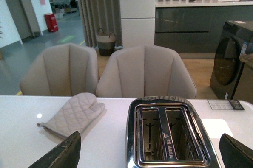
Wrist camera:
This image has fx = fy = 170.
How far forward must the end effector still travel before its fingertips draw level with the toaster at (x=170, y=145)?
15.1 cm
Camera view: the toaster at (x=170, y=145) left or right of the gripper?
right
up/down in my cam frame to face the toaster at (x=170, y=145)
down
